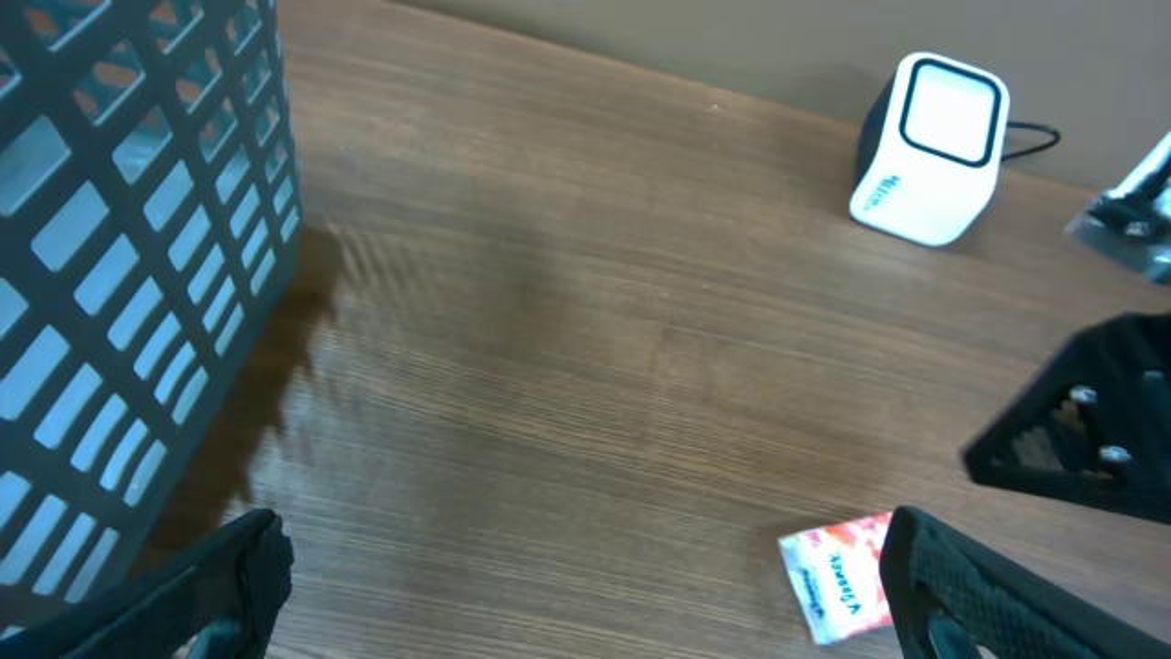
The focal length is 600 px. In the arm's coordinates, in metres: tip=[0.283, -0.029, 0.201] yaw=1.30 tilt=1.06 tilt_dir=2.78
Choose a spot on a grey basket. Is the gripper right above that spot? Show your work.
Grey basket: at (127, 275)
Going straight down, the gripper lands: below the image
Error right in the image ≈ -0.140 m
Error up in the image ≈ 0.097 m
Image right, in the arm's axes = (cos(yaw), sin(yaw)) = (cos(1.30), sin(1.30)) = (0.267, 0.964)
Image up, in the arm's axes = (-sin(yaw), cos(yaw)) = (-0.964, 0.267)
Move = error right × image right + error up × image up = -0.140 × (0.267, 0.964) + 0.097 × (-0.964, 0.267) = (-0.131, -0.109) m
Target = tip + move = (0.283, -0.029) + (-0.131, -0.109) = (0.152, -0.138) m
Distance to move = √((-0.131)² + (-0.109)²) = 0.170 m
Lined up (within 0.02 m)? 0.170 ≥ 0.02, so no
